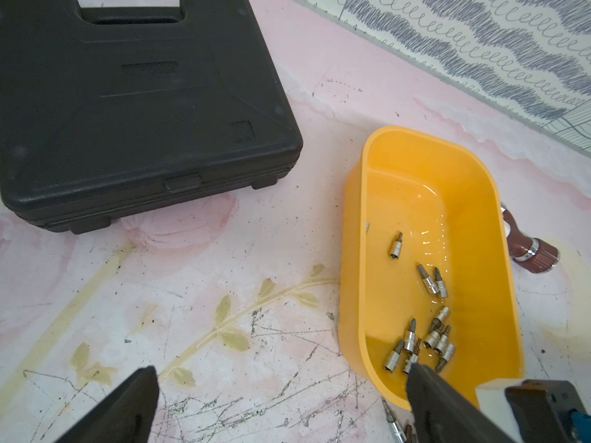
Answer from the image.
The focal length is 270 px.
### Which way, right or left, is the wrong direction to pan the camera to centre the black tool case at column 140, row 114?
right

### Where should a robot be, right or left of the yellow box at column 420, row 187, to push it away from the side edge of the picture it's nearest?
right

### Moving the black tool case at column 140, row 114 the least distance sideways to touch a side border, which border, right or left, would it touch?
left

